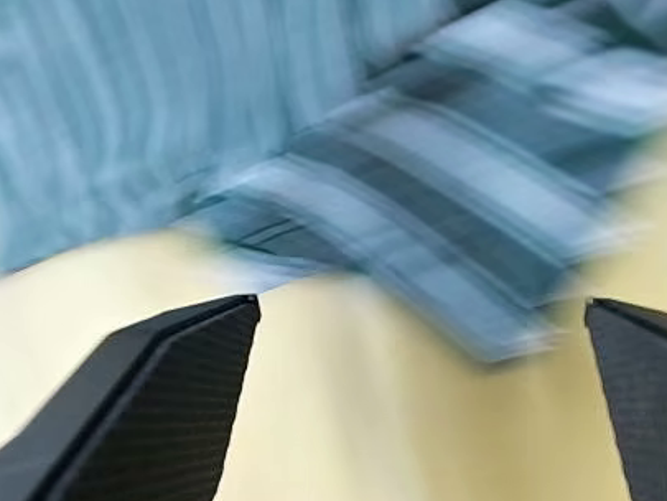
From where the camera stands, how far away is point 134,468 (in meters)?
0.06

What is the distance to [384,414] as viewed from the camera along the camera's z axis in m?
0.19

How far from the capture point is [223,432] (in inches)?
3.43

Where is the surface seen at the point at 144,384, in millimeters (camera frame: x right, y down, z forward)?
(-23, 17, 66)

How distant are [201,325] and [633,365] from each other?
6.8 cm

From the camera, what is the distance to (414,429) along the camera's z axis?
184 mm

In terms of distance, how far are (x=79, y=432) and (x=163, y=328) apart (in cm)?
1.9

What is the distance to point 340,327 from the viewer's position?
0.20 meters

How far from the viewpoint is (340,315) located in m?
0.20

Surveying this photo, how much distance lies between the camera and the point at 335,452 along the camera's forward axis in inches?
8.26

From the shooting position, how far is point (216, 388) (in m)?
0.09

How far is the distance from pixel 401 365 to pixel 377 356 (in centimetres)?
1.0

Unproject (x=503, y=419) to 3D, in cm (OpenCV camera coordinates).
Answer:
(5.7, 5.7, 16.0)

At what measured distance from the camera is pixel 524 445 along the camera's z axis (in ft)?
0.51

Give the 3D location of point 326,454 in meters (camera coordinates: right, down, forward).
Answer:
(-0.002, 0.087, 0.213)
